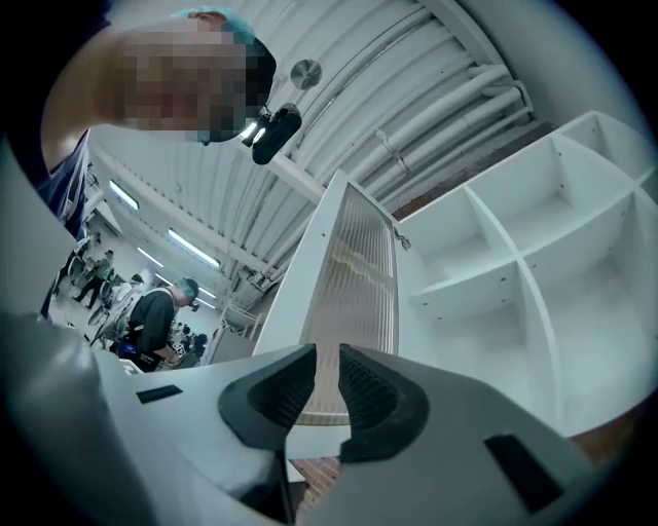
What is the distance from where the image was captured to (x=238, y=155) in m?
1.370

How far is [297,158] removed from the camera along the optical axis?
135.2 cm

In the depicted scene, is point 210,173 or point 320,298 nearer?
point 320,298

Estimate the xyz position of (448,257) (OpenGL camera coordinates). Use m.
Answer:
(0.496, 0.032, -0.553)

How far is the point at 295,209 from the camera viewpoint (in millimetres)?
1845

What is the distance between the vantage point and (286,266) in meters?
2.083

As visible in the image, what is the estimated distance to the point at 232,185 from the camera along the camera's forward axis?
1.695 meters

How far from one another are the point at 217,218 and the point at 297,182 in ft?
5.925

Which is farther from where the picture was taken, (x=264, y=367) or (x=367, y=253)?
(x=367, y=253)

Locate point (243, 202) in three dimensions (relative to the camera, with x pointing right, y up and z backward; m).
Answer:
(-1.182, 0.854, -1.896)

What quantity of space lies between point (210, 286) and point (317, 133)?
17.372ft

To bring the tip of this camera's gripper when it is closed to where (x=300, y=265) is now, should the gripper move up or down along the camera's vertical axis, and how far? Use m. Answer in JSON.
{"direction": "up", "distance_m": 0.052}

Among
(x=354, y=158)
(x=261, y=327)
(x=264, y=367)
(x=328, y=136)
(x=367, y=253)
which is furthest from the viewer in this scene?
(x=261, y=327)

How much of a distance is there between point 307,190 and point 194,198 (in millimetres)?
2087

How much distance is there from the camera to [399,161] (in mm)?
876

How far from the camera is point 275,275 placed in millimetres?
2367

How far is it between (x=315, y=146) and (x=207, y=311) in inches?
220.71

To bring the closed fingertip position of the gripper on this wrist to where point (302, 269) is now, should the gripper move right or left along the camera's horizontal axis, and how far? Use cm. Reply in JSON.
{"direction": "left", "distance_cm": 3.2}

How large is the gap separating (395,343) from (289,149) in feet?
5.598

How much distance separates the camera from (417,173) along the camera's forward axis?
910 mm

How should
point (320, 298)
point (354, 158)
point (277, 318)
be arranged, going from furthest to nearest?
point (354, 158) → point (320, 298) → point (277, 318)

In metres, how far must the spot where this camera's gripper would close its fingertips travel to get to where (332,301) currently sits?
0.130

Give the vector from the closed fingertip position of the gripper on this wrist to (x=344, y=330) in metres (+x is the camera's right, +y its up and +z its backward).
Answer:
(0.031, -0.047, -0.121)

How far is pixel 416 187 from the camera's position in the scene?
3.333 ft

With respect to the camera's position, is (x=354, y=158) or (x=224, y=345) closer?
(x=354, y=158)

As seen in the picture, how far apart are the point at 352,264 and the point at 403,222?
390mm

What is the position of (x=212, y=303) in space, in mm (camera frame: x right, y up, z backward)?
(-3836, -1269, -4327)
